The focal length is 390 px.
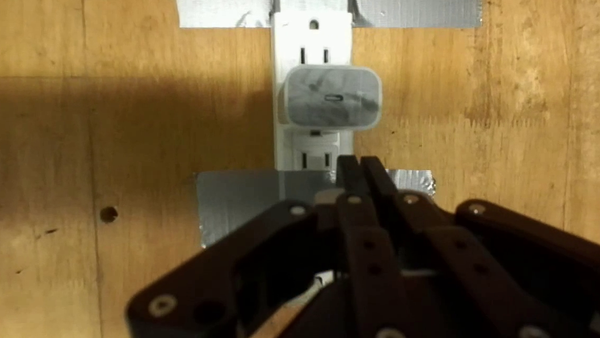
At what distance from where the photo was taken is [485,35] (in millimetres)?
251

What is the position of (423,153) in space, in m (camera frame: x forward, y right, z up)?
(0.248, 0.079, 0.010)

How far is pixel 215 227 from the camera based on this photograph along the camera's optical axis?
0.228 m

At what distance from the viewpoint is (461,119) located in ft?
0.824

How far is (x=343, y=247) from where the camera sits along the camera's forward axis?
0.101 metres

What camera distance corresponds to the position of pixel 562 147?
0.260 meters

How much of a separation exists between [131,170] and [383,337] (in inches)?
7.52

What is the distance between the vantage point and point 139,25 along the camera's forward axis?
221mm

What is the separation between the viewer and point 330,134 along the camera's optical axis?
22.3 centimetres

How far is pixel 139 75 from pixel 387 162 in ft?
0.517

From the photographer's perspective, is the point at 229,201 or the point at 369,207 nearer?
the point at 369,207

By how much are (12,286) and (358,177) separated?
204mm

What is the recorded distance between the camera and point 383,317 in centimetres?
7.5

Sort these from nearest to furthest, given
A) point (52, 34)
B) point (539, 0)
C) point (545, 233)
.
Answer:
point (545, 233), point (52, 34), point (539, 0)

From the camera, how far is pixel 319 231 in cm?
12.0

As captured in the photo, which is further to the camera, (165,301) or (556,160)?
(556,160)

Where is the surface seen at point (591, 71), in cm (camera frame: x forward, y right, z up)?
(26.1, 19.5, 6.5)

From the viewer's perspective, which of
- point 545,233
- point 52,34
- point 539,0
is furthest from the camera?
point 539,0

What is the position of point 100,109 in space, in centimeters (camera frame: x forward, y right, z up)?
(22.0, -11.4, 3.4)

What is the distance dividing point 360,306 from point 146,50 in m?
0.201

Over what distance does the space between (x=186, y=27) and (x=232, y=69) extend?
0.116 ft

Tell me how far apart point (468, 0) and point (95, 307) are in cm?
29.4

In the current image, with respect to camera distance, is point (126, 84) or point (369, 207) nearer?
point (369, 207)
